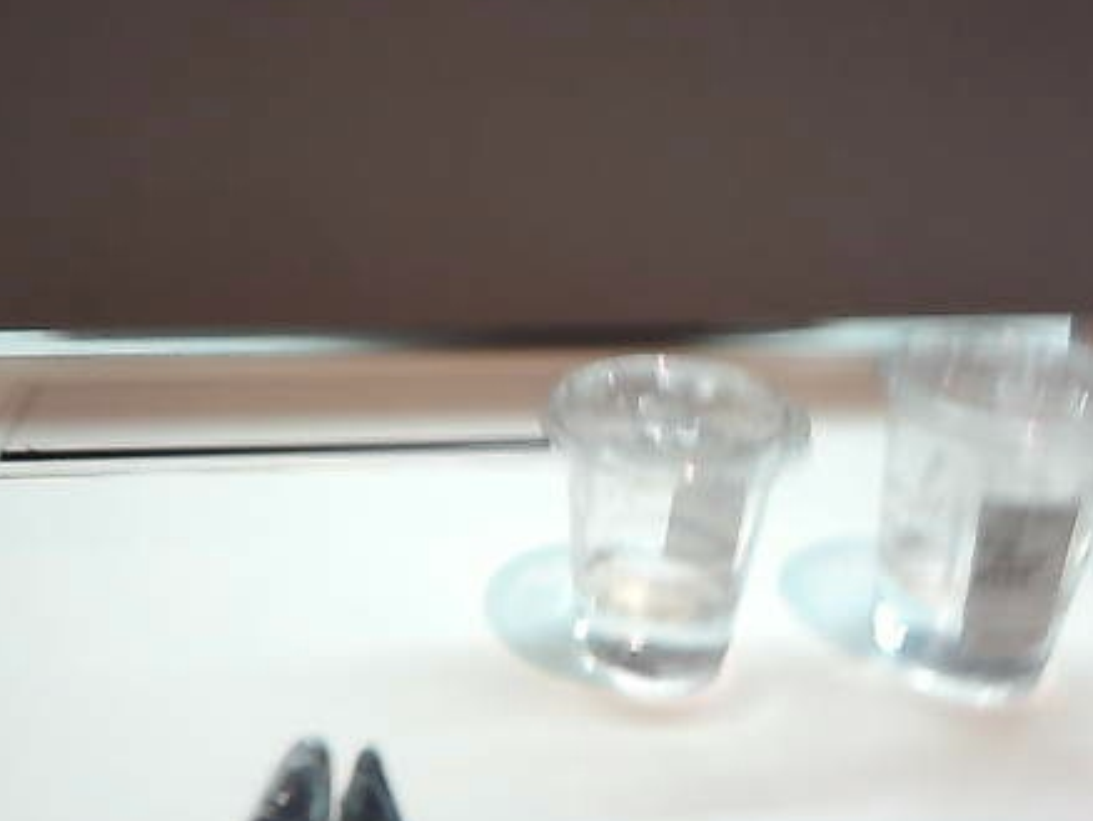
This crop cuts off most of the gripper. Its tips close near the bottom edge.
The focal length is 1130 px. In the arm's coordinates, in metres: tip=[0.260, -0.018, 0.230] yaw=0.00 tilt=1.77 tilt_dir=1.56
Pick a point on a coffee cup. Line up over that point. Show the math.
Coffee cup: pixel (667, 520)
Where the gripper would land: below the image
Gap right in the image: about 0.088 m
Gap up in the image: about 0.289 m
Image right, in the arm's axes = (cos(yaw), sin(yaw)) = (cos(0.00), sin(0.00)) = (1.000, 0.000)
Image up, in the arm's axes = (-sin(yaw), cos(yaw)) = (0.000, 1.000)
Move = gap right * image right + gap up * image up = 0.088 * (1.000, 0.000) + 0.289 * (0.000, 1.000) = (0.088, 0.289) m
Target = tip + move = (0.260, -0.018) + (0.088, 0.289) = (0.348, 0.271) m
Length of the move = sqrt(0.088^2 + 0.289^2) = 0.302 m
Lined up before moving (within 0.02 m)? 0.302 >= 0.02, so no
